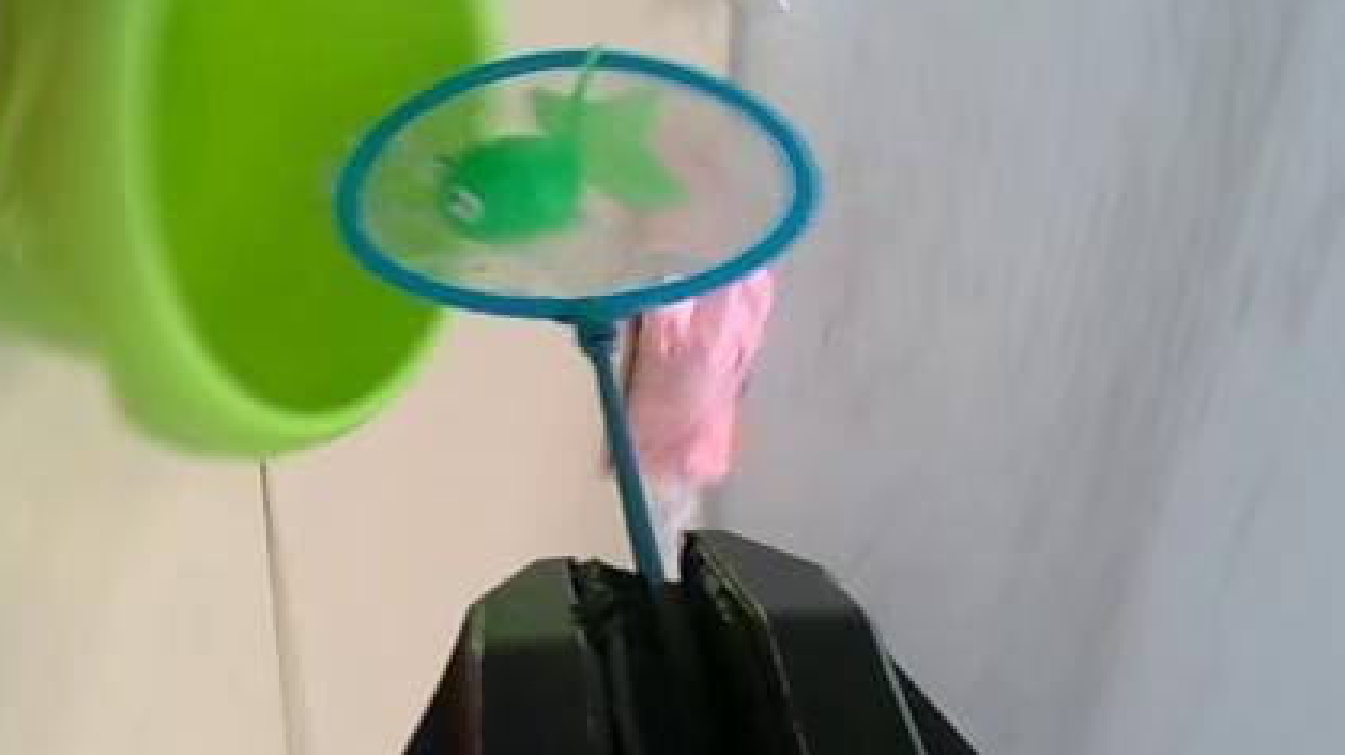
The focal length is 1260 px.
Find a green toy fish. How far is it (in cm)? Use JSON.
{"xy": [518, 184], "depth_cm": 21.5}
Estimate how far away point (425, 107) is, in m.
0.201
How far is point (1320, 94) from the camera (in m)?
0.557
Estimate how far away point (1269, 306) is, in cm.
60.6
